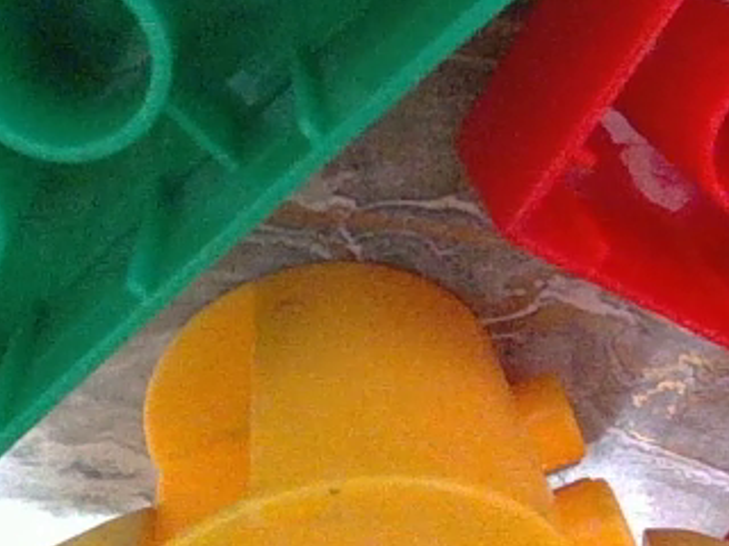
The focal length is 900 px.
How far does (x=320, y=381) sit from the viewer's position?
0.236 ft

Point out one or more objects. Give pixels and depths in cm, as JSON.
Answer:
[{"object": "green brick", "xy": [89, 64], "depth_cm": 6.9}]

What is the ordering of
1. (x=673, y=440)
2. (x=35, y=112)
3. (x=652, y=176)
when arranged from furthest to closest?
(x=673, y=440), (x=652, y=176), (x=35, y=112)

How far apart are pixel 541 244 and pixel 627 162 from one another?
0.075ft

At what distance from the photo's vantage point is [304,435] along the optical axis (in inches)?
2.62

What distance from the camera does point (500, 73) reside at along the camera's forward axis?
0.241ft

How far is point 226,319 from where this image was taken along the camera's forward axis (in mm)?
86

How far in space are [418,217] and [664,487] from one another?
0.050m

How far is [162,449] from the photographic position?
80 mm

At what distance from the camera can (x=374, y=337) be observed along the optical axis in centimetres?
7.7

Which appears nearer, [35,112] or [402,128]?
[35,112]

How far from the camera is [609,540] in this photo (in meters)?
0.077

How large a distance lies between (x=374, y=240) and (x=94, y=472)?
0.132 ft

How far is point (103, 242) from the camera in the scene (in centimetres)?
7.9

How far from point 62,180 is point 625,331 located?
0.059m

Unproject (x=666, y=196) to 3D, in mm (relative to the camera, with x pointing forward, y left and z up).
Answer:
(83, -28, 7)

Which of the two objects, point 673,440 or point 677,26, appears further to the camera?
point 673,440

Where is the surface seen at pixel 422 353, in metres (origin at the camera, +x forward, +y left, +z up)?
(0.076, -0.005, -0.007)
